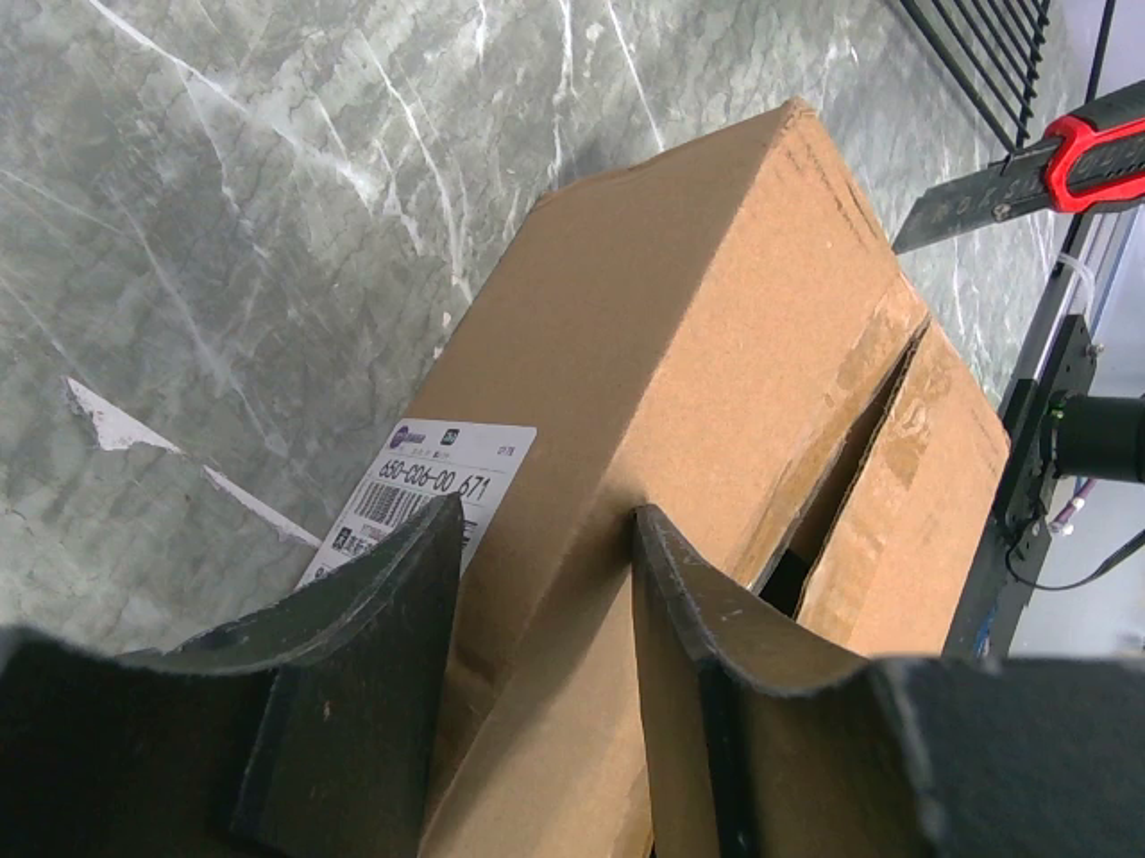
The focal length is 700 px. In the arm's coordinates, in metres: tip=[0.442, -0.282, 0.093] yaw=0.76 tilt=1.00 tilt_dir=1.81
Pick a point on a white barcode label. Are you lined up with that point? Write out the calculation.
White barcode label: at (432, 456)
Going straight down, the gripper lands at: (542, 516)
Gap right in the image ≈ -0.001 m
Gap up in the image ≈ 0.009 m
Image right, in the arm's axes = (cos(yaw), sin(yaw)) = (cos(0.76), sin(0.76)) = (0.725, 0.689)
Image up, in the arm's axes = (-sin(yaw), cos(yaw)) = (-0.689, 0.725)
Move = gap right × image right + gap up × image up = -0.001 × (0.725, 0.689) + 0.009 × (-0.689, 0.725) = (-0.007, 0.006) m
Target = tip + move = (0.442, -0.282) + (-0.007, 0.006) = (0.435, -0.276) m
Length of the move = √((-0.007)² + 0.006²) = 0.009 m
Lined up (within 0.02 m)? 0.009 < 0.02, so yes
